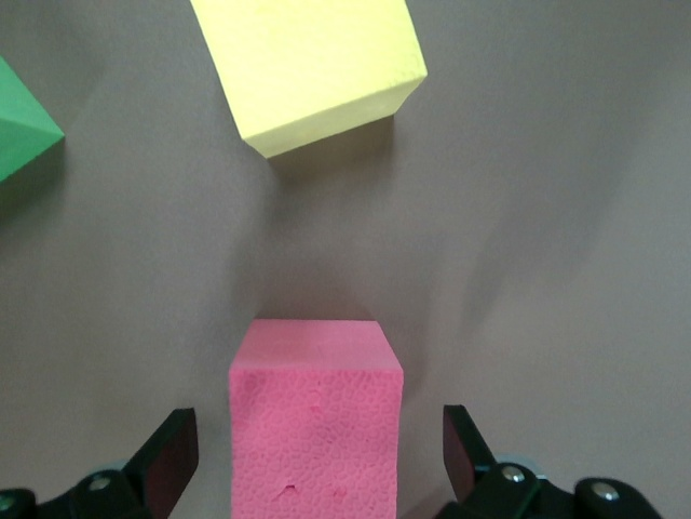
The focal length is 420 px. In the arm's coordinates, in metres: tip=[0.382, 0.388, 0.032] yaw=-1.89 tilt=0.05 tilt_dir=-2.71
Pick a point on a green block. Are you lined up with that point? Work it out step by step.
Green block: at (29, 132)
Going straight down, the gripper lands at: (320, 413)
Gap right in the image ≈ -0.109 m
Gap up in the image ≈ 0.109 m
Image right, in the arm's axes = (cos(yaw), sin(yaw)) = (cos(-1.89), sin(-1.89)) = (-0.314, -0.949)
Image up, in the arm's axes = (-sin(yaw), cos(yaw)) = (0.949, -0.314)
Move = gap right × image right + gap up × image up = -0.109 × (-0.314, -0.949) + 0.109 × (0.949, -0.314) = (0.138, 0.069) m
Goal = tip + move = (0.382, 0.388) + (0.138, 0.069) = (0.520, 0.457) m
Length of the move = √(0.138² + 0.069²) = 0.154 m
Lined up (within 0.02 m)? 0.154 ≥ 0.02, so no
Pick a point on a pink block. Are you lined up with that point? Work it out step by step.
Pink block: at (317, 384)
Going straight down, the gripper lands at: (320, 413)
Gap right in the image ≈ 0.000 m
Gap up in the image ≈ 0.024 m
Image right, in the arm's axes = (cos(yaw), sin(yaw)) = (cos(-1.89), sin(-1.89)) = (-0.314, -0.949)
Image up, in the arm's axes = (-sin(yaw), cos(yaw)) = (0.949, -0.314)
Move = gap right × image right + gap up × image up = 0.000 × (-0.314, -0.949) + 0.024 × (0.949, -0.314) = (0.023, -0.008) m
Goal = tip + move = (0.382, 0.388) + (0.023, -0.008) = (0.405, 0.380) m
Length of the move = √(0.023² + (-0.008)²) = 0.024 m
Lined up (within 0.02 m)? 0.024 ≥ 0.02, so no
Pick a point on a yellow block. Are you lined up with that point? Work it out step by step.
Yellow block: at (310, 69)
Going straight down, the gripper lands at: (320, 413)
Gap right in the image ≈ 0.000 m
Gap up in the image ≈ 0.120 m
Image right, in the arm's axes = (cos(yaw), sin(yaw)) = (cos(-1.89), sin(-1.89)) = (-0.314, -0.949)
Image up, in the arm's axes = (-sin(yaw), cos(yaw)) = (0.949, -0.314)
Move = gap right × image right + gap up × image up = 0.000 × (-0.314, -0.949) + 0.120 × (0.949, -0.314) = (0.114, -0.038) m
Goal = tip + move = (0.382, 0.388) + (0.114, -0.038) = (0.496, 0.350) m
Length of the move = √(0.114² + (-0.038)²) = 0.120 m
Lined up (within 0.02 m)? 0.120 ≥ 0.02, so no
